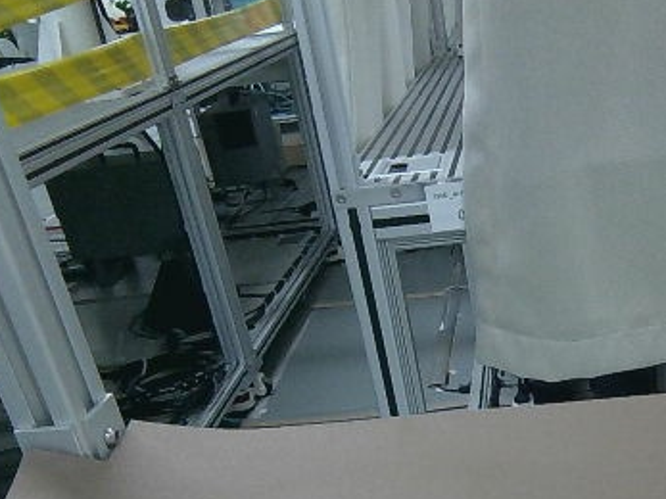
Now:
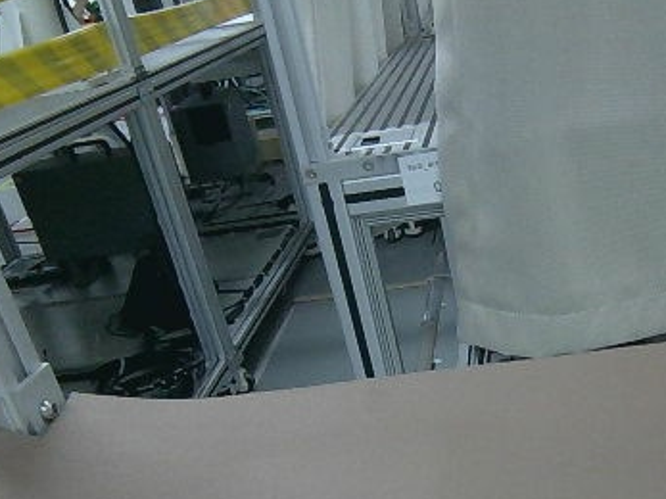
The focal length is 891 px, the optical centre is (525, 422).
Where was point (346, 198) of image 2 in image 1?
[373, 223]
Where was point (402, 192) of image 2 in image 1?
[427, 219]
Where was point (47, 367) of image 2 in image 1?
[109, 396]
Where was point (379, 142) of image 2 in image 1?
[406, 170]
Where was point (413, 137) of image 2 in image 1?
[440, 165]
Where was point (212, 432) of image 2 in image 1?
[257, 462]
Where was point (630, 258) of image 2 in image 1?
[644, 288]
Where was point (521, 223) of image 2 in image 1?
[540, 252]
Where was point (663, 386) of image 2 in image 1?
out of view
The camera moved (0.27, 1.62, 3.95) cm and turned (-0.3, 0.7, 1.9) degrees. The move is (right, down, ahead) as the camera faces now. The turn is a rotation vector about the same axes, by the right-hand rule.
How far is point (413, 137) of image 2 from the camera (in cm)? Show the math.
In image 1: (440, 165)
Lens distortion: small
Corrected for the turn = (440, 165) rotated by (0.3, -0.7, -1.9) degrees = (420, 163)
Disparity in y = 163 - 137 = 26 px
Pixels from centre = 163 - 422 = -259 px
Depth = (focal length * move down - pixels from centre * move ahead) / disparity = (891 * 1.62 - (-259) * 3.95) / 26 = (1443.42 - (-1023.05)) / 26 = 2466.47 / 26 = 94.9 cm
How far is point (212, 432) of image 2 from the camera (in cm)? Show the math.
In image 1: (257, 462)
Lens distortion: small
Corrected for the turn = (257, 462) rotated by (0.3, -0.7, -1.9) degrees = (247, 467)
Disparity in x = 247 - 212 = 35 px
Pixels from centre = 247 - 525 = -278 px
Depth = (focal length * move right - pixels from centre * move ahead) / disparity = (891 * 0.27 - (-278) * 3.95) / 35 = (240.57 - (-1098.1)) / 35 = 1338.67 / 35 = 38.2 cm
